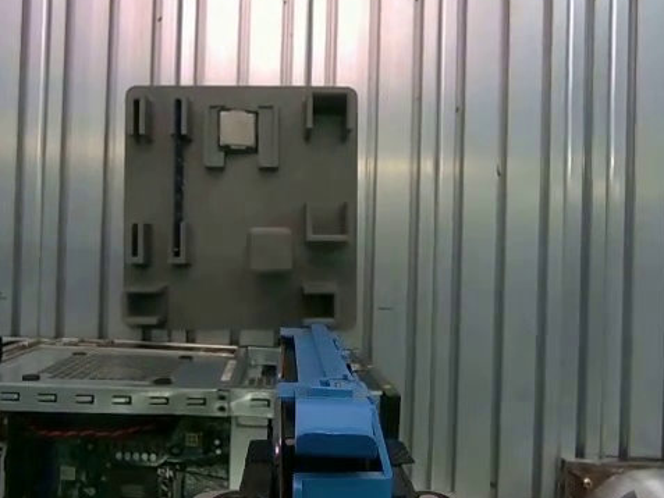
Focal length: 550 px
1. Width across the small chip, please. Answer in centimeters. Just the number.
3.3
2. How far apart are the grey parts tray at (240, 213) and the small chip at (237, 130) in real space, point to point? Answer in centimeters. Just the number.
7.3
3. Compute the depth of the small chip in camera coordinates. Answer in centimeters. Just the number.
48.3
